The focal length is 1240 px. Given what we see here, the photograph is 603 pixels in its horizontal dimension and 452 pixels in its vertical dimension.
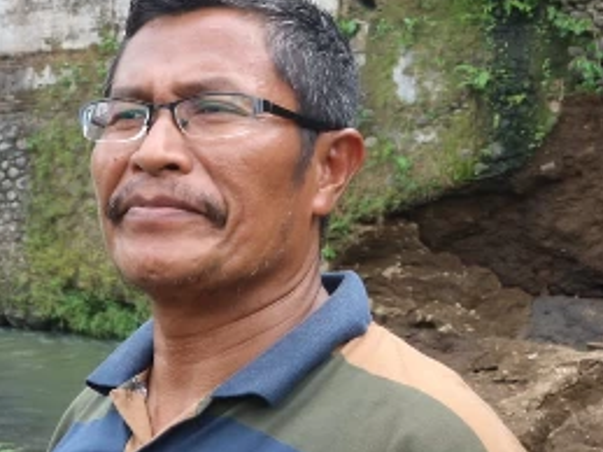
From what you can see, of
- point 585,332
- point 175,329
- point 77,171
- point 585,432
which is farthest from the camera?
point 77,171

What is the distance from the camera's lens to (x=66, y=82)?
1329 centimetres

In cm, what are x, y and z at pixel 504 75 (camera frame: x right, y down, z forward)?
(164, -122, 994)

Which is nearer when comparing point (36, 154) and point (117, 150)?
point (117, 150)

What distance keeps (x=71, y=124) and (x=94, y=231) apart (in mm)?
1226

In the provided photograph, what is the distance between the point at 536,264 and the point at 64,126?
549 cm

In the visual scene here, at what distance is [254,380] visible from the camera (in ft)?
4.85

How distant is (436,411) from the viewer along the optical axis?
138 cm

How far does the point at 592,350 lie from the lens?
9.19m

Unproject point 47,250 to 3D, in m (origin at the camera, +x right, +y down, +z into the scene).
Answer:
(-2.60, 0.24, 13.04)

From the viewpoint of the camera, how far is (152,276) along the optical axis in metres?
1.61

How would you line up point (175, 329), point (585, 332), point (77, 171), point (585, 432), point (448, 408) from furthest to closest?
point (77, 171) → point (585, 332) → point (585, 432) → point (175, 329) → point (448, 408)

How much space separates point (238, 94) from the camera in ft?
5.21

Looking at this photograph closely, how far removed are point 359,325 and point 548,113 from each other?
8513mm

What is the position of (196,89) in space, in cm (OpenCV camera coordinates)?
(-14, -18, 161)

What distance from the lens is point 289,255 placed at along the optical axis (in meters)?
1.63

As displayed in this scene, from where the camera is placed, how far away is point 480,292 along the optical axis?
10.2m

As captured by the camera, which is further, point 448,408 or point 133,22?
point 133,22

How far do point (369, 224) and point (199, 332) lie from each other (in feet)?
28.9

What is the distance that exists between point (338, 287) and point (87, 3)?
11990 millimetres

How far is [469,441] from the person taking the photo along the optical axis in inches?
53.2

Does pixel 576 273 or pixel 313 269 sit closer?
pixel 313 269

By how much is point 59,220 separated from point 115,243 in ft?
38.0
